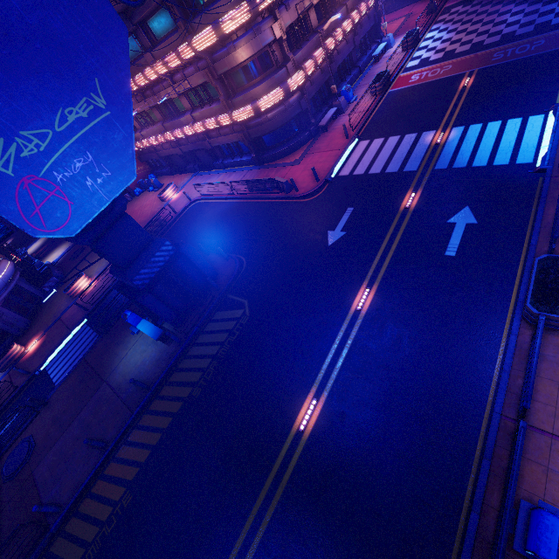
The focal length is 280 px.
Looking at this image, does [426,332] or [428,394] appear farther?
[426,332]

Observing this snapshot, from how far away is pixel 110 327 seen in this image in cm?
1891

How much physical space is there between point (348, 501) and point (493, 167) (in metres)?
15.1

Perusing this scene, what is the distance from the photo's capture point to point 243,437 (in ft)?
34.7

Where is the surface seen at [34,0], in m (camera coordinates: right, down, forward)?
(-6.93, -7.89, 7.91)

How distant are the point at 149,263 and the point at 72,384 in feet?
31.4

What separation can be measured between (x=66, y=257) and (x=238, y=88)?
2774 cm

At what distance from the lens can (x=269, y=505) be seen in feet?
29.0

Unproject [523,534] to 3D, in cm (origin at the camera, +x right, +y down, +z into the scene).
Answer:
(536, 561, 613)

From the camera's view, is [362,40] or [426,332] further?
[362,40]

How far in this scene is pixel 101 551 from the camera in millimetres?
10289

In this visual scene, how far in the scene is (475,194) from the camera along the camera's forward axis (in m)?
12.7

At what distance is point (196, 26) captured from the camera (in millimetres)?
17547

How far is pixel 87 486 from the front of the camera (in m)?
12.3

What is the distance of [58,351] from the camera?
67.3ft

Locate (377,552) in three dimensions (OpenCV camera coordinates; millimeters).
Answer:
(2523, 7008, 7176)

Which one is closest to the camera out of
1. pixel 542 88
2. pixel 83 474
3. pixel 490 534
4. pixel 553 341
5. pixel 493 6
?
pixel 490 534

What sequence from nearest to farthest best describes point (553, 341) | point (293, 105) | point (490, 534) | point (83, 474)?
point (490, 534), point (553, 341), point (83, 474), point (293, 105)

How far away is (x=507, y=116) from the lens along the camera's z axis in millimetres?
14836

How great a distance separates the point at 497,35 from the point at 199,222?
26391 mm

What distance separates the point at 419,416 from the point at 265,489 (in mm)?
5485

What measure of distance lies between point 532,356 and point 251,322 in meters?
10.4

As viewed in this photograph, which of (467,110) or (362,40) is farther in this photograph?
(362,40)
